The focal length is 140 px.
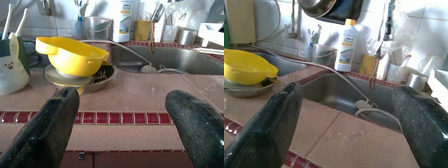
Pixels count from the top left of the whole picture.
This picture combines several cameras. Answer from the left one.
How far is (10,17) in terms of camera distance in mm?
252

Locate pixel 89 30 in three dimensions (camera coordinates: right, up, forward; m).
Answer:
(-0.095, 0.217, 0.573)

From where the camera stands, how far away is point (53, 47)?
22.0 cm

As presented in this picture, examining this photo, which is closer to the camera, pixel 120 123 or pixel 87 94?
pixel 120 123

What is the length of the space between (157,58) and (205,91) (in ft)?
1.326

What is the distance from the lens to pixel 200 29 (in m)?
0.614

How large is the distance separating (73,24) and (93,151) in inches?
20.95

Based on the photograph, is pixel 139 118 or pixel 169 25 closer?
pixel 139 118

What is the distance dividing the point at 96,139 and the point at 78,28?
0.520m

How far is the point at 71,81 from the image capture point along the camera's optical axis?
253 millimetres

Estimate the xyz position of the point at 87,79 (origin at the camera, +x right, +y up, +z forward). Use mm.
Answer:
(-48, 7, 265)

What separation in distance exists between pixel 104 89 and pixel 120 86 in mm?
37

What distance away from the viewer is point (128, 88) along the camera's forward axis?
0.931 feet

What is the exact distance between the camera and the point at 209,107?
0.229ft

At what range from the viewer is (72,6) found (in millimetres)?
623

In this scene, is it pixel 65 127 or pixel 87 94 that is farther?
pixel 87 94

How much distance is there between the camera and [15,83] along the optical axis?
24.6cm

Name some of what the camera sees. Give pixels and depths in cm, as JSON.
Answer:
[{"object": "bowl", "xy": [70, 56], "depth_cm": 22.7}, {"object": "steel dish", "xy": [99, 82], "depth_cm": 24.2}]
